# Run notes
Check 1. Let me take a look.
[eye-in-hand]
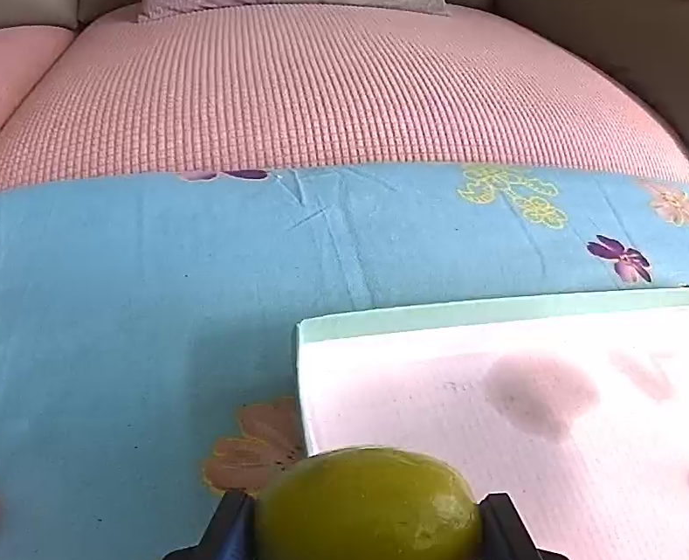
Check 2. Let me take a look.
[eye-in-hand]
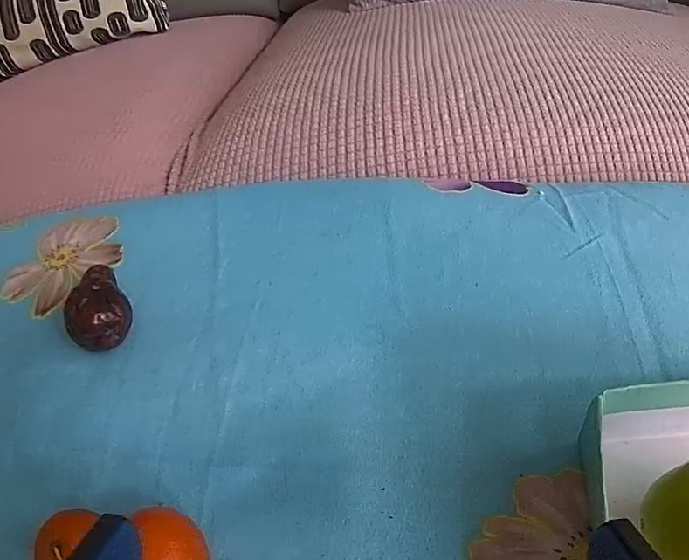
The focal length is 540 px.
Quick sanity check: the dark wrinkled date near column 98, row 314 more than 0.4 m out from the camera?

nope

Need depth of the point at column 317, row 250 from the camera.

Looks like 0.27 m.

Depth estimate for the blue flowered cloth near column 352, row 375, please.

Estimated at 0.22 m.

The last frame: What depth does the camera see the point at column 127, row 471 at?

About 0.19 m from the camera.

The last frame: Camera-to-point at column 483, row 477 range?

Roughly 0.18 m.

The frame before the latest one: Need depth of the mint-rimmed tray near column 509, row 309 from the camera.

That's 0.24 m.

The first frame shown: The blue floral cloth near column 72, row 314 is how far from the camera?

That's 0.24 m.

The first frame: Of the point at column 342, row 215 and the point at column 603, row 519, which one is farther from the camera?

Farther: the point at column 342, row 215

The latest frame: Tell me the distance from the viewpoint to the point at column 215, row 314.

About 0.25 m from the camera.

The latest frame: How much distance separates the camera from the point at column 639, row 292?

Its depth is about 0.23 m.

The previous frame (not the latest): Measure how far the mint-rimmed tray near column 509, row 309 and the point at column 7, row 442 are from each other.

About 0.23 m apart.

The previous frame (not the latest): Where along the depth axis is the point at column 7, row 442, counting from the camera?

Looks like 0.19 m.

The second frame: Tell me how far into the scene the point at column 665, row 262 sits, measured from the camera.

Roughly 0.24 m.

